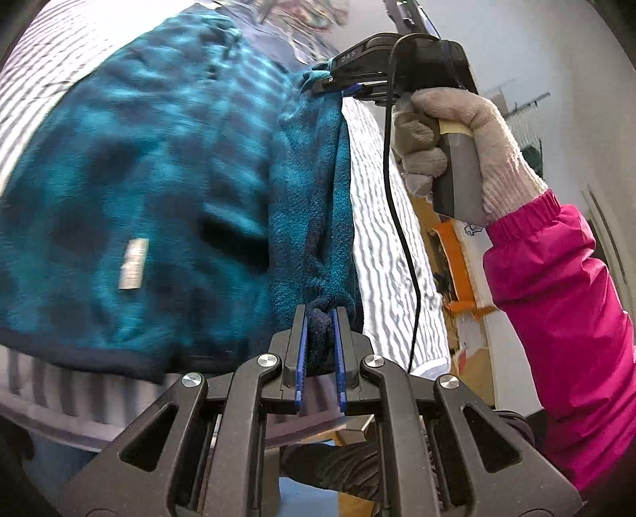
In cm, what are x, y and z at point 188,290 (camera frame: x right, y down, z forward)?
(-7.2, 2.1, 12.2)

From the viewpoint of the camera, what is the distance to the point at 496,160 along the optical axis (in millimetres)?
118

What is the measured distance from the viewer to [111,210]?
10.9cm

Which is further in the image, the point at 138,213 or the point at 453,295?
the point at 453,295

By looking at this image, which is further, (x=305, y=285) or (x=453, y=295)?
(x=453, y=295)

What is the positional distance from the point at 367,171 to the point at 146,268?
45.5cm

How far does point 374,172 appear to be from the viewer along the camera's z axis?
0.515 m

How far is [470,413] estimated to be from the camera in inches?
1.90

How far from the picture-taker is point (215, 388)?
0.211ft

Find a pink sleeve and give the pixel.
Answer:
[556,318]

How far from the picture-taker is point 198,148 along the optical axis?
154mm

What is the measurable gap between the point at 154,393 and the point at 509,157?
0.257m

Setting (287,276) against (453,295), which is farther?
(453,295)

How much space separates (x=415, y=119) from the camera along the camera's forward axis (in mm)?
138

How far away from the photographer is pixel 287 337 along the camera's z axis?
91 mm

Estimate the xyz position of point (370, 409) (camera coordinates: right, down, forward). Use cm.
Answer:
(1.6, 4.8, 6.3)

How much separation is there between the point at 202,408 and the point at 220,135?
188mm
